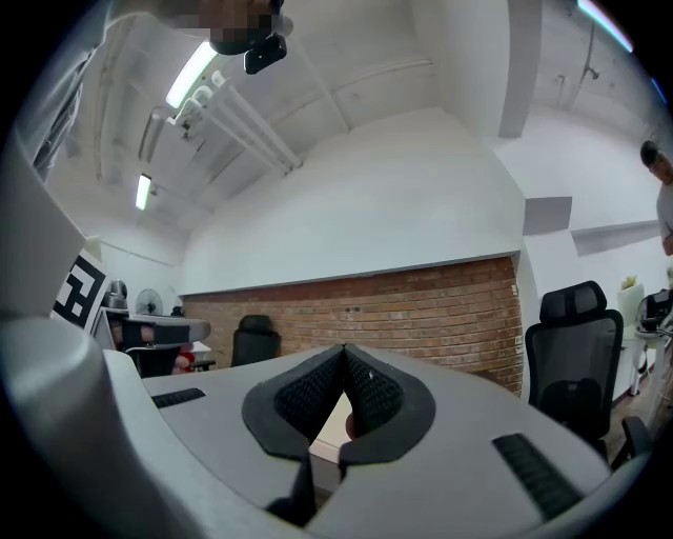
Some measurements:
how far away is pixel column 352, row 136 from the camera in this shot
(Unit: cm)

~139.6 centimeters

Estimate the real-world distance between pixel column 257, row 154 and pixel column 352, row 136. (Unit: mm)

~1052 millimeters

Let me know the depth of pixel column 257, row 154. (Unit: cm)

~138.5 centimeters

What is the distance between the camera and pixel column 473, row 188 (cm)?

~77.3 centimeters

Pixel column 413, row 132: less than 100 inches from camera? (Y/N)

Y

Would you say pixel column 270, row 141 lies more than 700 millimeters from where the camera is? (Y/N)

Y

